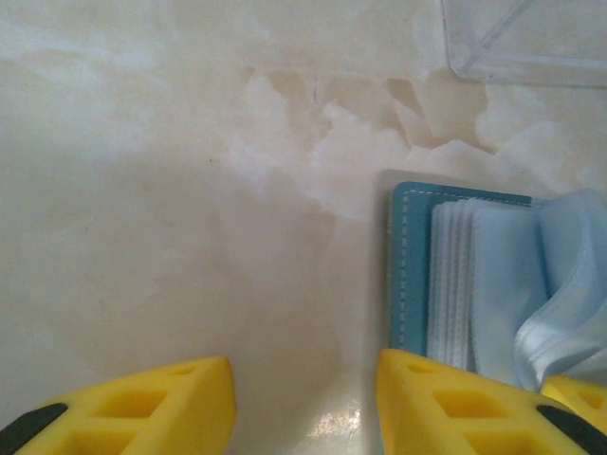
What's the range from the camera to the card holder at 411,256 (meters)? 0.105m
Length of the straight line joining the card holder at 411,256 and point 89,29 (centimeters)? 9.7cm
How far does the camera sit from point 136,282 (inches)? 3.4in
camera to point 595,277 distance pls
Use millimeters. 93mm
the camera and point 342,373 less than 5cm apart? No
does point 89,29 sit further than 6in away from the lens No
